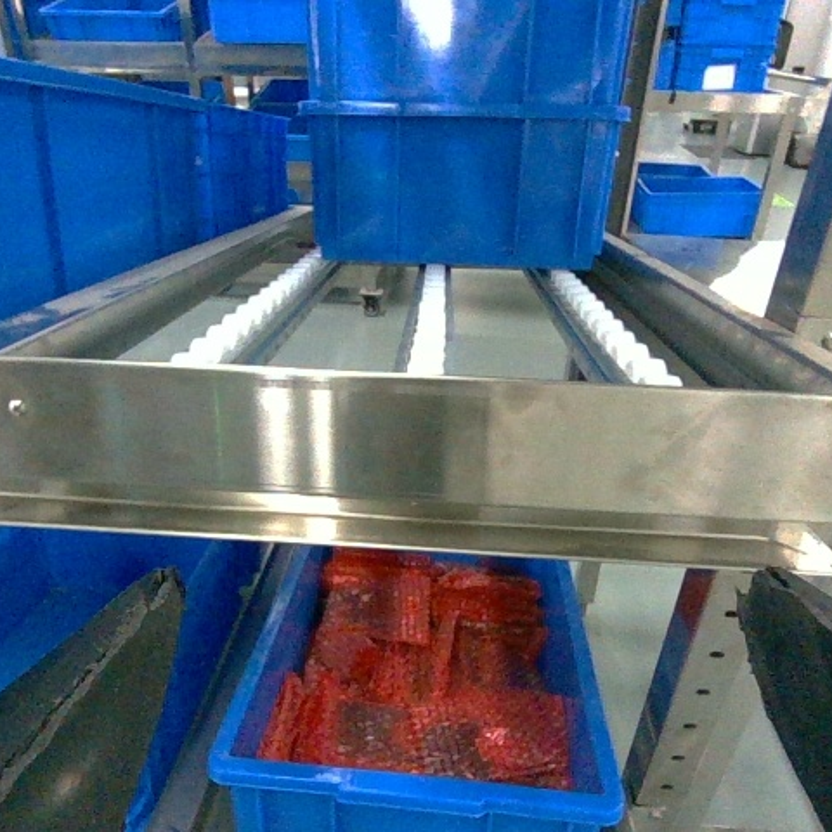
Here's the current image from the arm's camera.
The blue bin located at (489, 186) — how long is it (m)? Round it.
0.33
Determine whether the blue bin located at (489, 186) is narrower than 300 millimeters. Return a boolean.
true
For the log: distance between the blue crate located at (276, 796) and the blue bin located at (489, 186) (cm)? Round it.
64
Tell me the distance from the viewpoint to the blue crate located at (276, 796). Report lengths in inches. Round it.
23
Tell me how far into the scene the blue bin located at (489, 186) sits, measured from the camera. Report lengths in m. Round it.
0.76
